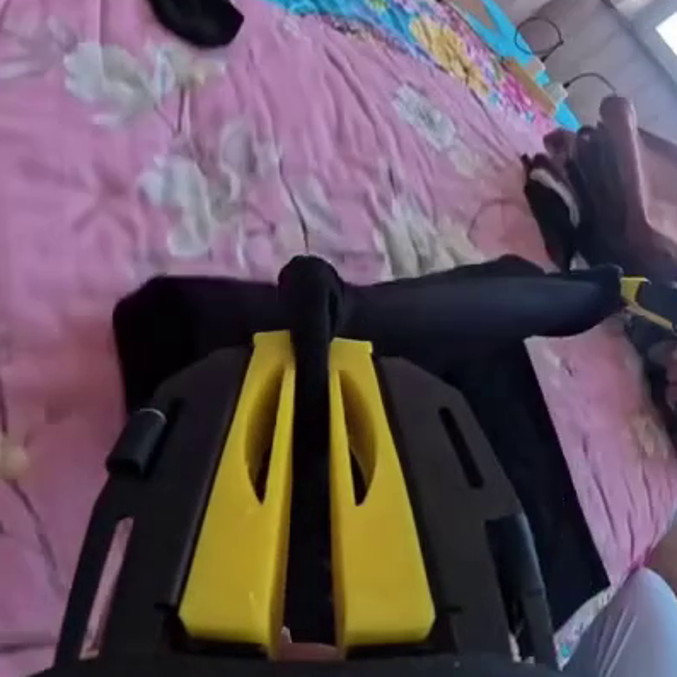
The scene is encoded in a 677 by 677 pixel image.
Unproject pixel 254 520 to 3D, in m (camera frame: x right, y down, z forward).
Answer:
(-0.013, 0.030, 0.074)

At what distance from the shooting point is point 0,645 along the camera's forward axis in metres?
0.150

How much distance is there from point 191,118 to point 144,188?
0.089 metres

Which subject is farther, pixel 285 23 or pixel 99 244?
pixel 285 23

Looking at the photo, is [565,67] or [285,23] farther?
[565,67]

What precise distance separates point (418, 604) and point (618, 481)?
0.575 m

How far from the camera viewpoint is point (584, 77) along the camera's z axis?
1.499 metres

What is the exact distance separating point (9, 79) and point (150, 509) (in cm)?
33.0

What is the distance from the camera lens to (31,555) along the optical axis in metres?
0.174

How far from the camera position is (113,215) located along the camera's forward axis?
0.884ft

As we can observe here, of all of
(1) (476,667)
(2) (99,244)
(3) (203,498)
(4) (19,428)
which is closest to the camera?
(1) (476,667)

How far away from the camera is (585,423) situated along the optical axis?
0.505 metres

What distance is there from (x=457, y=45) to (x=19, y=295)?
2.930ft

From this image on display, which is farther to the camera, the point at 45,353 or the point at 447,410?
the point at 45,353

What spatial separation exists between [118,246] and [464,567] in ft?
0.865

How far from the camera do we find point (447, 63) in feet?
2.384

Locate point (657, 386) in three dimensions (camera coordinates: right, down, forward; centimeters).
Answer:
(52.2, 7.9, 68.1)

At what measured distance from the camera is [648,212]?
0.541m

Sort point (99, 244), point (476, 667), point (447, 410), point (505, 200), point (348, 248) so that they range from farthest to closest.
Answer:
point (505, 200) → point (348, 248) → point (99, 244) → point (447, 410) → point (476, 667)

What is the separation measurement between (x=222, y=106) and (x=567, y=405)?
18.03 inches

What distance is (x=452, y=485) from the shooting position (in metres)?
0.081

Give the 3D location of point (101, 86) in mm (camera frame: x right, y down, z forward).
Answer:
(-173, -185, 295)

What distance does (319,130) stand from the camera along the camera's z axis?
427 mm
